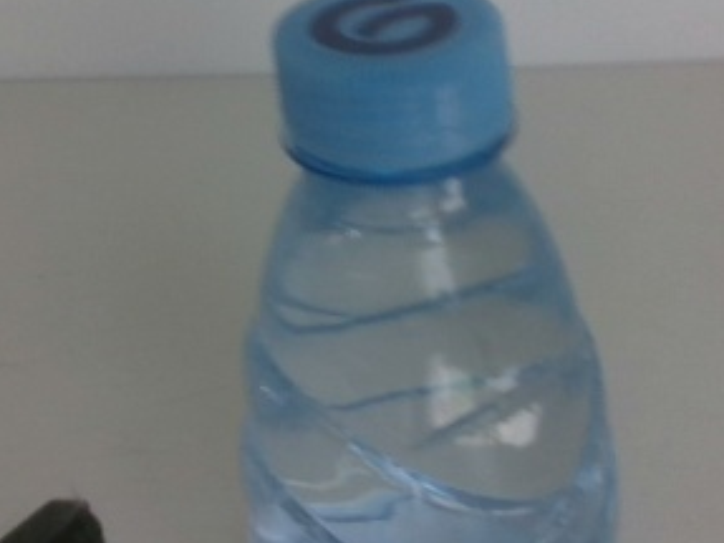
How far is the bottle at column 432, row 390 from where the picture was taken? Answer in centimeters. Digits only. 16.1
I want to know how far point column 649, row 46 is from the camera. Answer in centimeters. Digits only. 51.0
which is deeper point column 636, row 390 or point column 273, row 529 point column 636, row 390
Work out which of point column 81, row 231 and point column 715, row 519 is closer to the camera. point column 715, row 519
Range to point column 667, row 231? Answer in centimeters. Digits only. 40.4
For this image, determine the depth of point column 26, row 367. Answer in centimeters. Digits only. 35.9
